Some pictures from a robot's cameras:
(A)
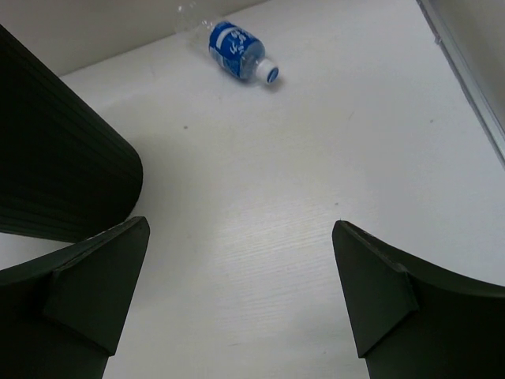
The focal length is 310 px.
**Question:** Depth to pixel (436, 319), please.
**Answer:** 65 millimetres

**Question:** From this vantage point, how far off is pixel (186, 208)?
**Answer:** 446 millimetres

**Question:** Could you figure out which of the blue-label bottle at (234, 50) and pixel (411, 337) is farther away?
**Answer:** the blue-label bottle at (234, 50)

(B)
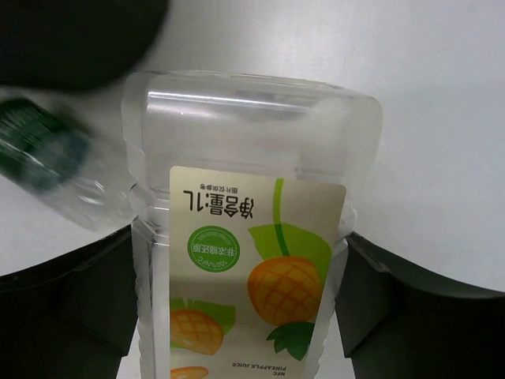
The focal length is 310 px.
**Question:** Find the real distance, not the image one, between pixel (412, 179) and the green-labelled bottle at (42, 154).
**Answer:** 301 millimetres

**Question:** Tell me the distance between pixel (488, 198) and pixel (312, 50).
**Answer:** 187 millimetres

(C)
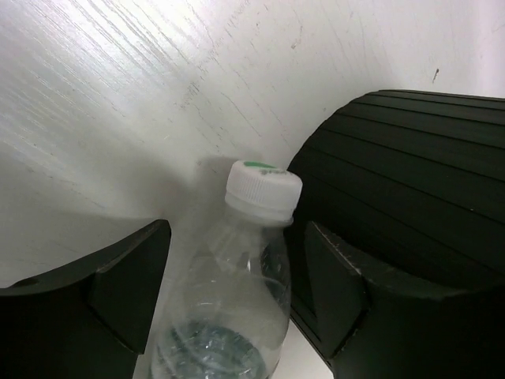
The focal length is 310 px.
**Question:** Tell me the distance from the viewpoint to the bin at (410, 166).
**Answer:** 131 millimetres

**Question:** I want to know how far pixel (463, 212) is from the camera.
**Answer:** 108 millimetres

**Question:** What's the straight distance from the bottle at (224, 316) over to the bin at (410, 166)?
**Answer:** 101 millimetres

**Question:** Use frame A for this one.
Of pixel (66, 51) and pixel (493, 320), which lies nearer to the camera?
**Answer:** pixel (493, 320)

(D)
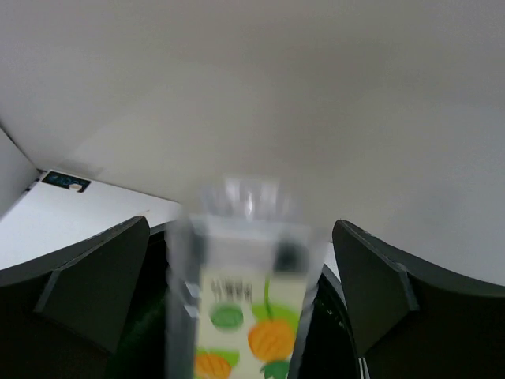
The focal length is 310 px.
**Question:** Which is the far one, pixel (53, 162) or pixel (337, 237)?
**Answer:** pixel (53, 162)

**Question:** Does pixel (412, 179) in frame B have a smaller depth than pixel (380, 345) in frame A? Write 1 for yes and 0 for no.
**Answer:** 0

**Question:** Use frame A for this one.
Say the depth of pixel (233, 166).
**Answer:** 449 millimetres

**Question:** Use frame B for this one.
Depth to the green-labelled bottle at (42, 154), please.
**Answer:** 244 millimetres

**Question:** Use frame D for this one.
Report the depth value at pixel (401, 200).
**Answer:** 429 millimetres

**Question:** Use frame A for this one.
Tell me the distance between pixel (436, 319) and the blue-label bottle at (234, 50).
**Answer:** 459 millimetres

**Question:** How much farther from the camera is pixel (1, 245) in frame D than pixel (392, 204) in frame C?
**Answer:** 451 millimetres

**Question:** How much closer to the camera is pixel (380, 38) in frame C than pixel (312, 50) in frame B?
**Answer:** 75 millimetres

